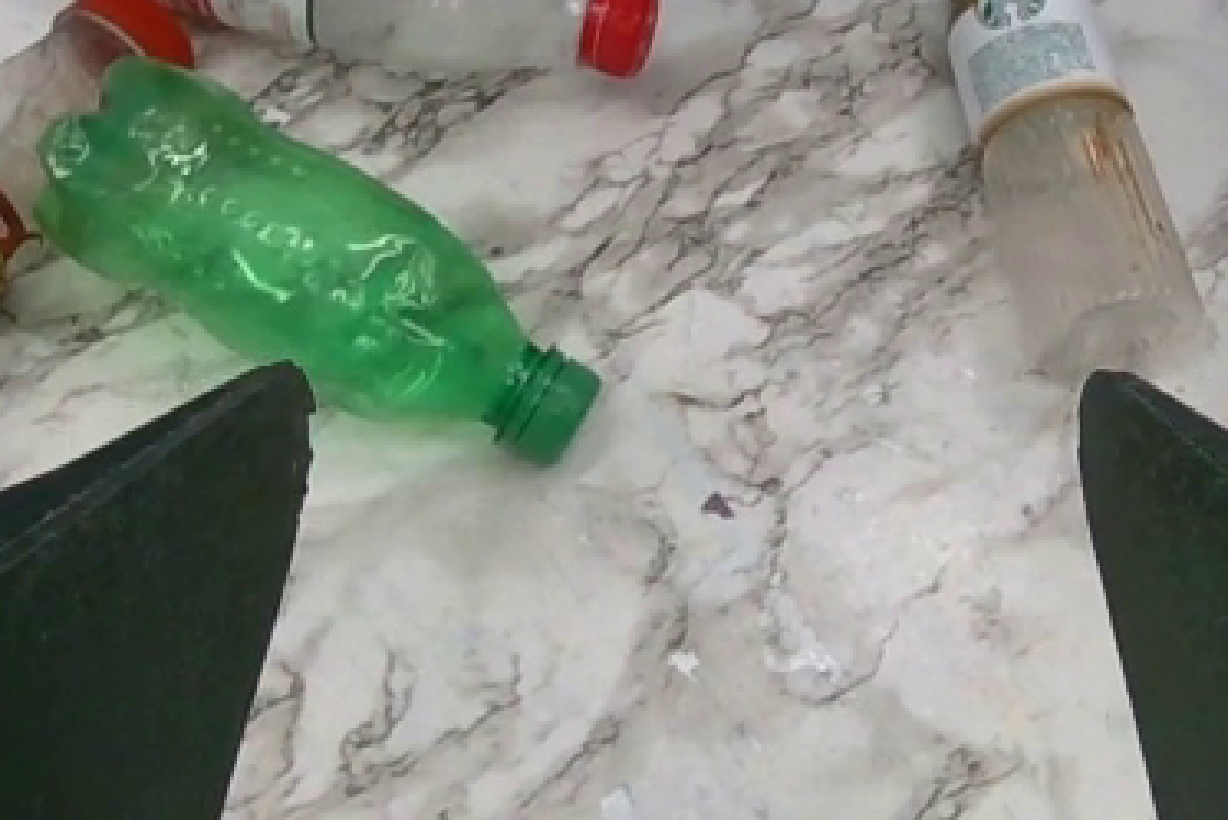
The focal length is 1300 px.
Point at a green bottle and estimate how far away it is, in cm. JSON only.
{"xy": [172, 195], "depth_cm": 33.7}
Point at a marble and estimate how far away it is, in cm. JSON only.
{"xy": [729, 712], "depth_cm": 34.1}
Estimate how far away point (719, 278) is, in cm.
41.5
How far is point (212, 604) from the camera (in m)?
0.122
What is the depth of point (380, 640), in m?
0.338
